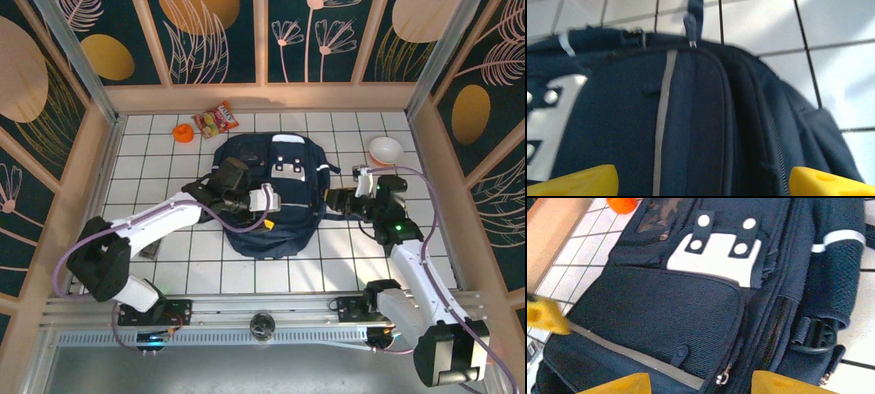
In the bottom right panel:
fingers to the zip pulls at pixel (724, 377) forward along the gripper's axis	7.5 centimetres
TCP lateral offset to the zip pulls at pixel (724, 377)	right by 2.1 centimetres
